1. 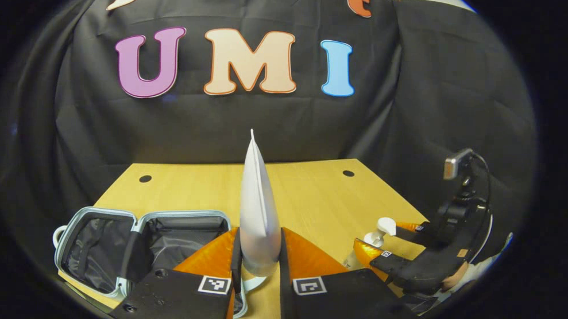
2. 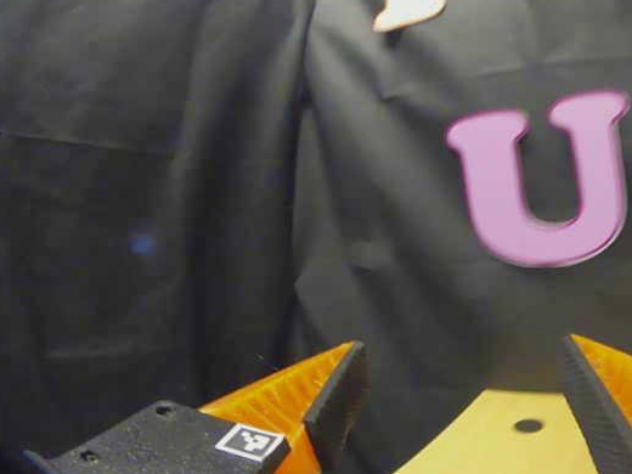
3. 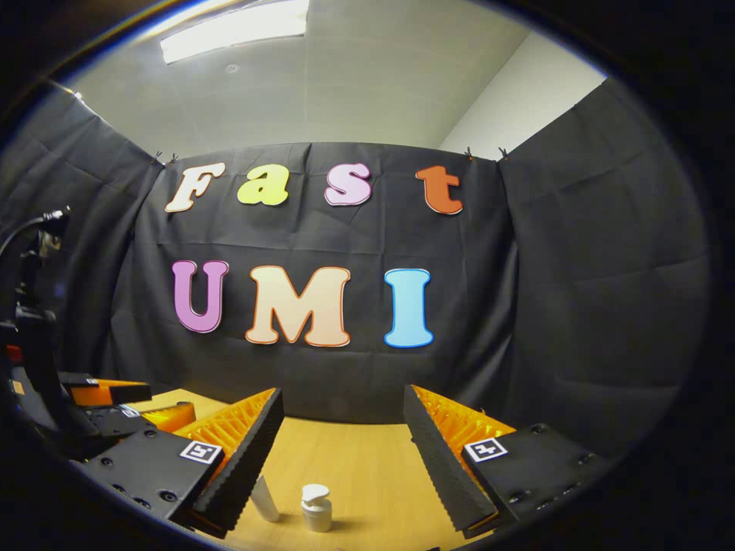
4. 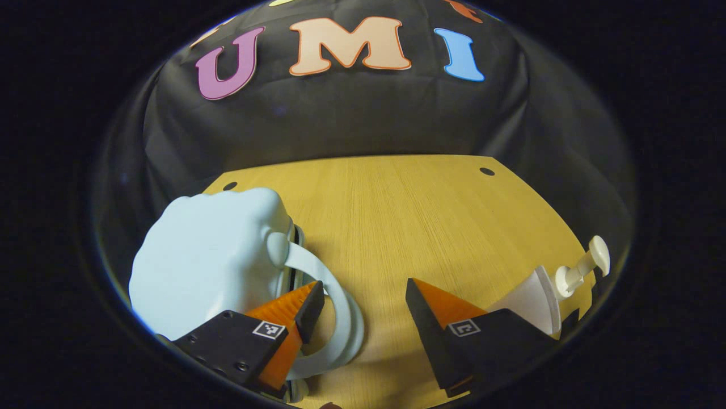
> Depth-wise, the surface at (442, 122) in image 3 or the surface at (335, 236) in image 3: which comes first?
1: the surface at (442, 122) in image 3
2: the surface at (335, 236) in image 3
2
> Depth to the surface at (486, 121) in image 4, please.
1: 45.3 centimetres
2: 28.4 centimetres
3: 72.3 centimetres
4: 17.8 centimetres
1
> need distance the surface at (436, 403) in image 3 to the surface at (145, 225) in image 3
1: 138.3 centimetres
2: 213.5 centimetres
1
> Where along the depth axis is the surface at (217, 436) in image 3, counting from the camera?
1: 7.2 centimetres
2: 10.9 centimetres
1
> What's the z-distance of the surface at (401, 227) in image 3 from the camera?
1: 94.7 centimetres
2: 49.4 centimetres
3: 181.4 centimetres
1
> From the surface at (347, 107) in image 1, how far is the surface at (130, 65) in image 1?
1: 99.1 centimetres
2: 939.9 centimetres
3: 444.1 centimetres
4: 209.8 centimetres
1
